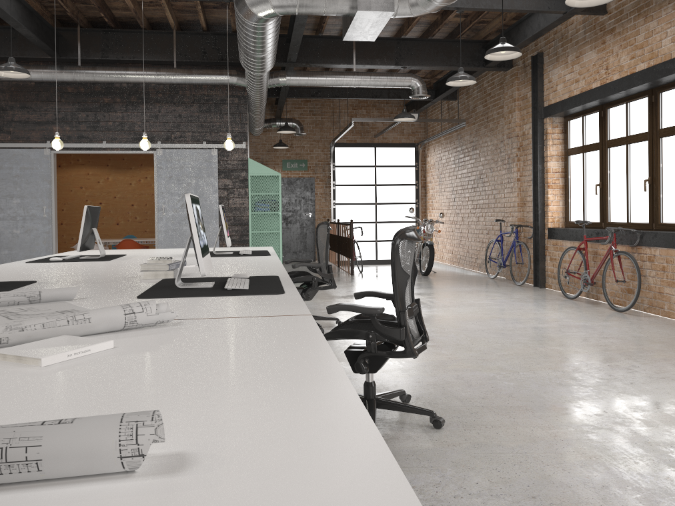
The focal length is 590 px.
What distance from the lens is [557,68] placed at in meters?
8.36

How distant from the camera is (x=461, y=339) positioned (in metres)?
5.43

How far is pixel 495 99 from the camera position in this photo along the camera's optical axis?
10548mm

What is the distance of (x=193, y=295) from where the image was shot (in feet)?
9.15

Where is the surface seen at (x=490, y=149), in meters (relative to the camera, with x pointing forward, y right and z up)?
(10.83, 2.83, 1.92)

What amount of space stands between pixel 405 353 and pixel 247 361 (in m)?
1.60

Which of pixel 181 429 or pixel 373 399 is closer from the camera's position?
pixel 181 429

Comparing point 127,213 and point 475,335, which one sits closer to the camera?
point 475,335

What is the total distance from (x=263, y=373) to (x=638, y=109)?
7096 millimetres

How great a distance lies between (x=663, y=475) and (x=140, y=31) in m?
8.84

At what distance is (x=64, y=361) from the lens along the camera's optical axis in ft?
5.10

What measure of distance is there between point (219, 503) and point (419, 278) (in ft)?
33.1

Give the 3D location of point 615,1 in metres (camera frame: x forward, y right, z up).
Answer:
(6.95, 3.35, 3.02)

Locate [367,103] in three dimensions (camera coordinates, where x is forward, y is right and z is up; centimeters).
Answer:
(1477, 77, 380)

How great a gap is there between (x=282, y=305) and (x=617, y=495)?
155cm

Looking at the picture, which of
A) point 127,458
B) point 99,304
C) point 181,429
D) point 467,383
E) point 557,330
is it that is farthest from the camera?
point 557,330

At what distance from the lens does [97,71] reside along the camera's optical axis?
8507mm

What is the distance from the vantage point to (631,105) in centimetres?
718

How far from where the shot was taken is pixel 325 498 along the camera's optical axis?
0.79 m

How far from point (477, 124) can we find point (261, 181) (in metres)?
4.50

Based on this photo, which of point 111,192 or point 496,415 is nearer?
point 496,415

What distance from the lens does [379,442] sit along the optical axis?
980 mm

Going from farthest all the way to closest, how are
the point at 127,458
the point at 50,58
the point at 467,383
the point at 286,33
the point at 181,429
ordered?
the point at 286,33
the point at 50,58
the point at 467,383
the point at 181,429
the point at 127,458
